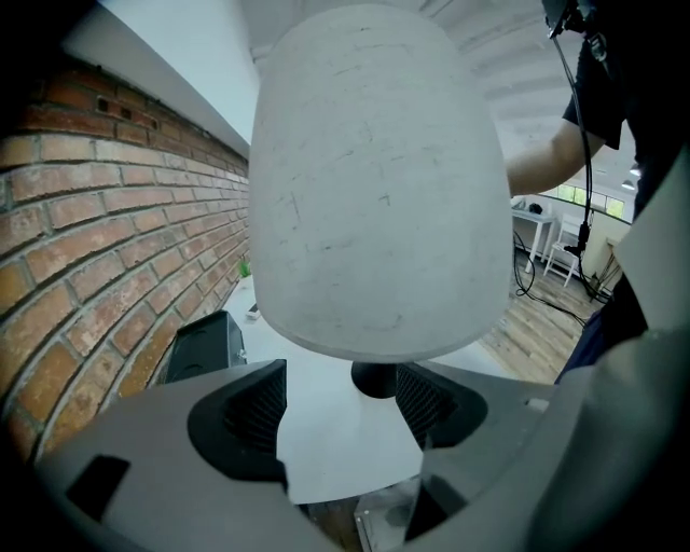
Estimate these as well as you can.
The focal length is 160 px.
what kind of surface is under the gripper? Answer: a white tabletop
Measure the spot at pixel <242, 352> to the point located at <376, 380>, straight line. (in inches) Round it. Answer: 10 in
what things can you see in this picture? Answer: there's a big pale lampshade-like object, gripper fingers, a white tabletop, a dark box-like item, a brick wall, a person, and a white chair in the background.
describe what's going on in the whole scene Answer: a gripper with black ribbed fingers is over a white table, with a large pale, scuffed, rounded object filling the middle of the view. a brick wall runs along the left, and a person in dark clothes stands on the right. behind them is a room with a wood-look floor, a white chair and some cables.
